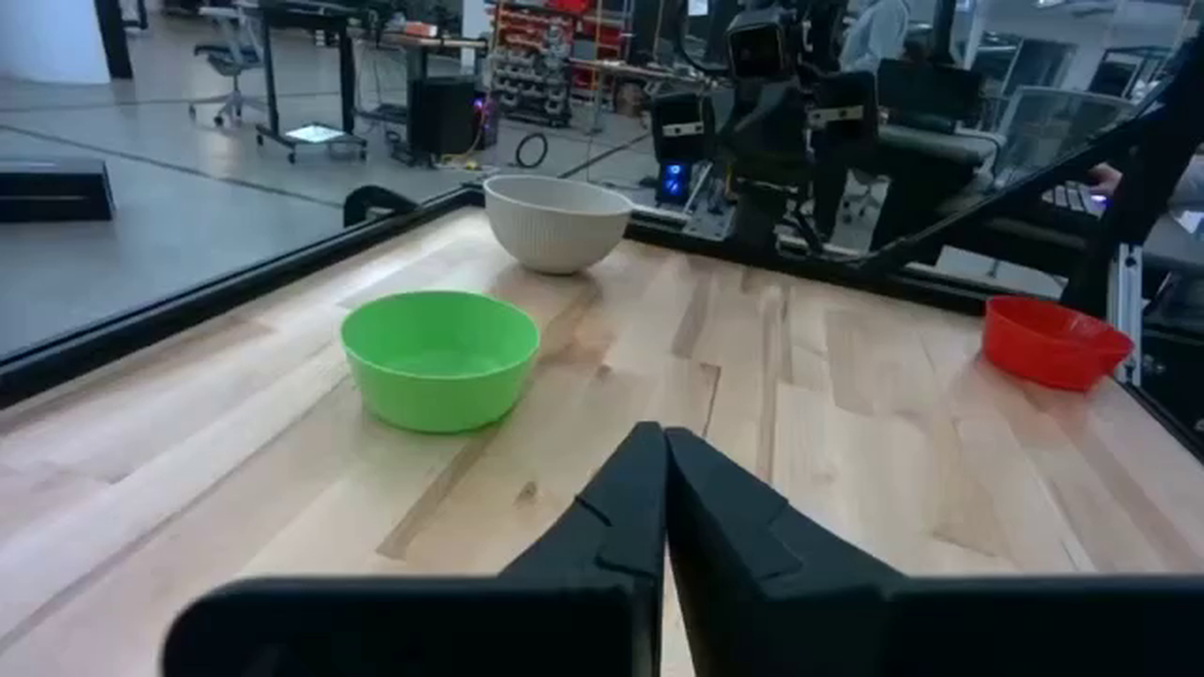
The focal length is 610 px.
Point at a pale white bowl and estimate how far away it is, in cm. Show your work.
Location: (557, 219)
Opposite edges: (487, 216), (621, 235)
Span in pixels = sqrt((621 - 487)^2 + (235 - 216)^2) = 135 px
True span: about 13.3 cm
Depth = focal length * true span / span in pixels = 610 * 13.3 / 135 = 60.1 cm
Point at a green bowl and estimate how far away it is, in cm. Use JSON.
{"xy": [441, 346], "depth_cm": 42.7}
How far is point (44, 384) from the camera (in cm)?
33.7
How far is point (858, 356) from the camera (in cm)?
55.4
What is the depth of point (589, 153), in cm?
379.6
